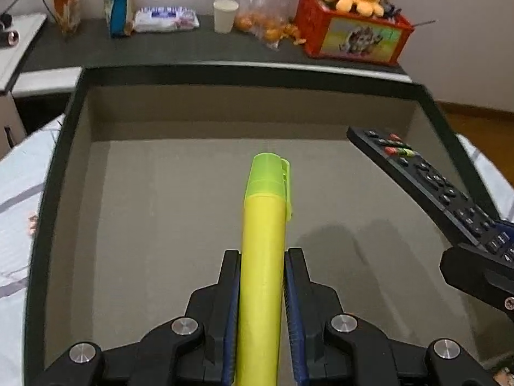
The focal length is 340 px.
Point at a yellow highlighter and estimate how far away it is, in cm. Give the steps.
Location: (265, 268)
Edge pixels: (239, 281), (283, 284)
Size in the image = sqrt((283 - 239)^2 + (284 - 281)^2) = 44 px
Real size ≈ 1.4 cm
Distance = focal length * real size / size in the image = 340 * 1.4 / 44 = 10.8 cm
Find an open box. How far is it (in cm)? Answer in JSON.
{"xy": [48, 197], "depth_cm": 14.9}
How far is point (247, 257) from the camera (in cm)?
10.9
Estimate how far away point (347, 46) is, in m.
0.94
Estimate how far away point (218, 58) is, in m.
0.86
